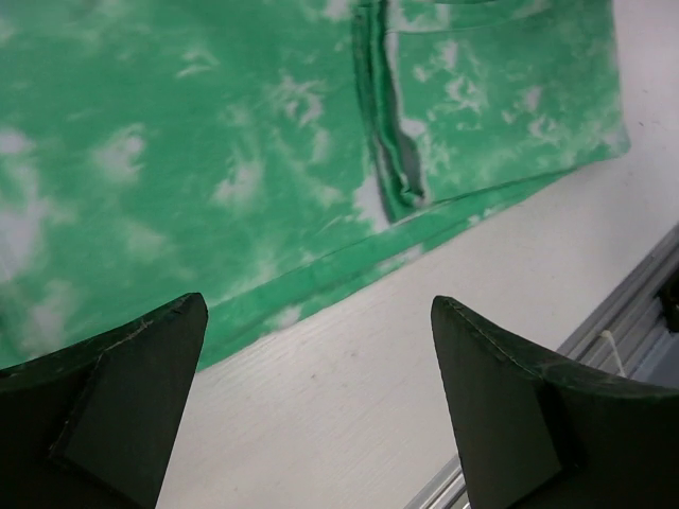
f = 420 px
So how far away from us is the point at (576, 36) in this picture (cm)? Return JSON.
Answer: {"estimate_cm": 40.5}
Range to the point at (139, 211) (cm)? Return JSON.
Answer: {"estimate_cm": 19.5}
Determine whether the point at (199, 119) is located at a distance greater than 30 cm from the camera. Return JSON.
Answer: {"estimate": false}
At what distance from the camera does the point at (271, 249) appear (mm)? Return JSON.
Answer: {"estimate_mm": 232}
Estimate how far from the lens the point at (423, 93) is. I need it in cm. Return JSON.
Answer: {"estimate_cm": 32.3}
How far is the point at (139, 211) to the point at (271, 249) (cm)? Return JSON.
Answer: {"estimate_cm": 7.0}
